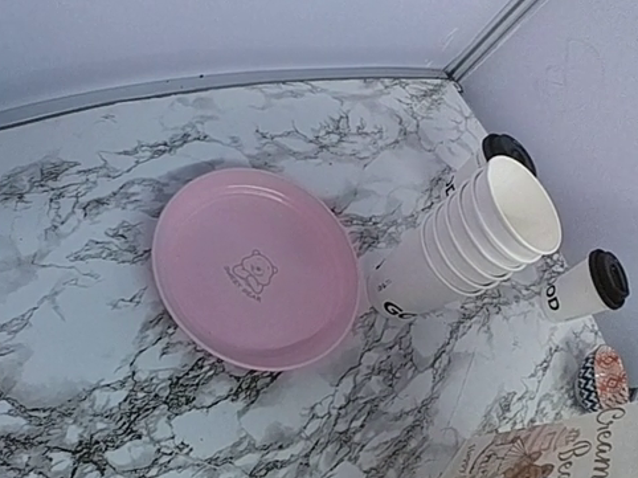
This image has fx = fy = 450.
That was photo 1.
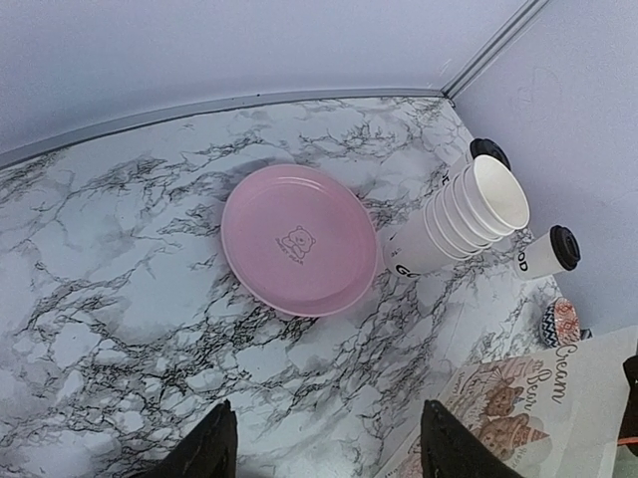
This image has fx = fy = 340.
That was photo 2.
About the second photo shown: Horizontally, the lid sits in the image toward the right.
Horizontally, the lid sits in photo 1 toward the right.
